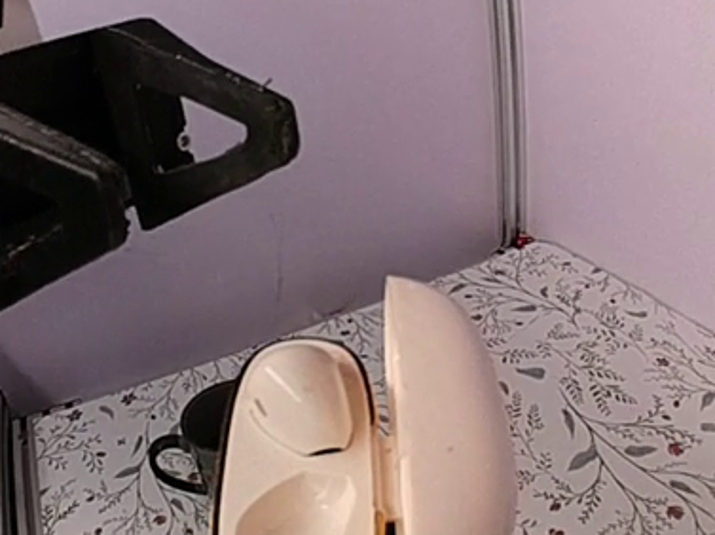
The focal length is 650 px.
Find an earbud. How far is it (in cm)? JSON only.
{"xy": [300, 399], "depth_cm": 8.7}
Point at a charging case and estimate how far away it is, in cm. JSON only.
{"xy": [304, 513], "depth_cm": 7.8}
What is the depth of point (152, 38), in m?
0.180
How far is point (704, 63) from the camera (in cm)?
53.6
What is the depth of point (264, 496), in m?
0.080
